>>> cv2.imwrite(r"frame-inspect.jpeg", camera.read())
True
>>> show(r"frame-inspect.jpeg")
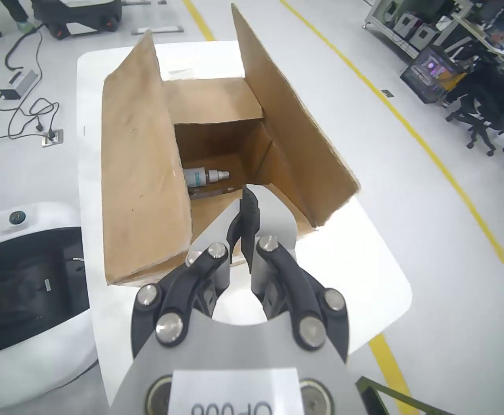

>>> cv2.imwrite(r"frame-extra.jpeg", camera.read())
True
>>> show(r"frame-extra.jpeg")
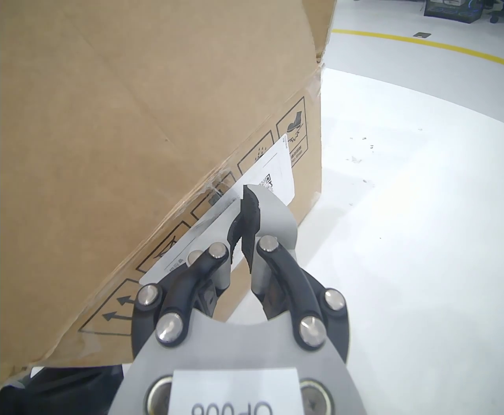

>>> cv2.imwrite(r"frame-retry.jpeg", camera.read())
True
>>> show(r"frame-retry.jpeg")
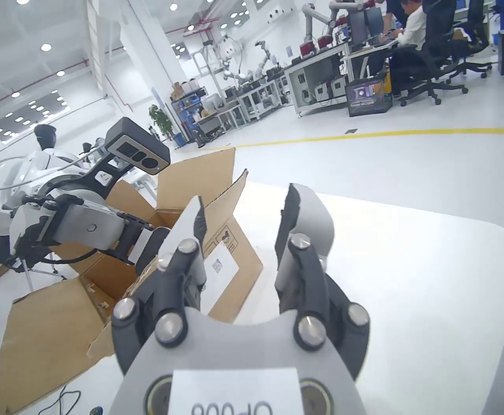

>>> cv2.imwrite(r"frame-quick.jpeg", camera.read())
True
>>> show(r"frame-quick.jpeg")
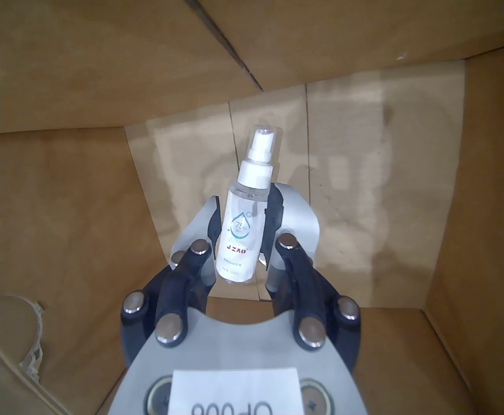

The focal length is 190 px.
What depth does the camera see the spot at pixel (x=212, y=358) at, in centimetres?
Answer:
5.7
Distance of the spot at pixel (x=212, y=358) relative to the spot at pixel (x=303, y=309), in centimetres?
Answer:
3.3
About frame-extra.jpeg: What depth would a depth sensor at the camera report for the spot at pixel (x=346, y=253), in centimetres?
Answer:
20.2
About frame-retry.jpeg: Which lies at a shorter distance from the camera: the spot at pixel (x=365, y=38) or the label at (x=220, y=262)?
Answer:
label at (x=220, y=262)
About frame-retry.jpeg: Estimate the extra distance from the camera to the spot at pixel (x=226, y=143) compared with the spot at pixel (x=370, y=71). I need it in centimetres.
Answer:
190.4
